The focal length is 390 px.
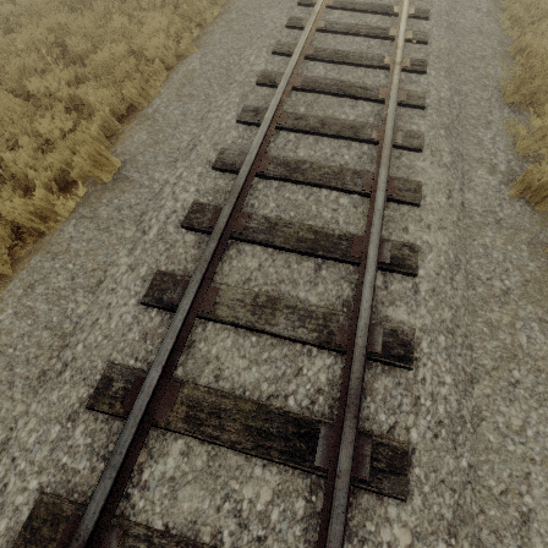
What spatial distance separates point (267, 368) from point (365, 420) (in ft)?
2.88

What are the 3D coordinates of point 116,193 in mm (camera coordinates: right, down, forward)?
(-1926, -982, 4724)

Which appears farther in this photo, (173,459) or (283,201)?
(283,201)

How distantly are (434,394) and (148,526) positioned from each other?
7.77ft

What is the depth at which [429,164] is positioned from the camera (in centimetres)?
491

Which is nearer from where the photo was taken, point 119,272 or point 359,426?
point 359,426

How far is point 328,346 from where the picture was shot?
3423mm

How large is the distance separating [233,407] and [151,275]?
1575 mm

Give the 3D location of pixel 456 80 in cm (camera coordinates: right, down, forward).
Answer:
(293, -312, 630)

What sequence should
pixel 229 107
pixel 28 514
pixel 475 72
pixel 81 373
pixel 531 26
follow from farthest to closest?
pixel 531 26 → pixel 475 72 → pixel 229 107 → pixel 81 373 → pixel 28 514

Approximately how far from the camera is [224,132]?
17.1 feet

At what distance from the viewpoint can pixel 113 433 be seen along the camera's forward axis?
3026mm

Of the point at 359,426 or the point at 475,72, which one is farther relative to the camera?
the point at 475,72

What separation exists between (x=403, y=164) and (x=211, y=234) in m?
2.64

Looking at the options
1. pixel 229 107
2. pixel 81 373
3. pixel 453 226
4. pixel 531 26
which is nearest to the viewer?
pixel 81 373

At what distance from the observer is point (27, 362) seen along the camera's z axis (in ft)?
11.4

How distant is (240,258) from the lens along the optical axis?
4018 mm

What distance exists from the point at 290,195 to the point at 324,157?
826 millimetres

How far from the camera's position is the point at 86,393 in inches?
126

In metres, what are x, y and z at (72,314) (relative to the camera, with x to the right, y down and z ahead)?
(-1.96, 0.40, 3.77)

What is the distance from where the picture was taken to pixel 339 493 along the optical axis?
2635 millimetres

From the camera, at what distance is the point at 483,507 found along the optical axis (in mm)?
2953

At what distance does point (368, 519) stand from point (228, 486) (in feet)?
3.30
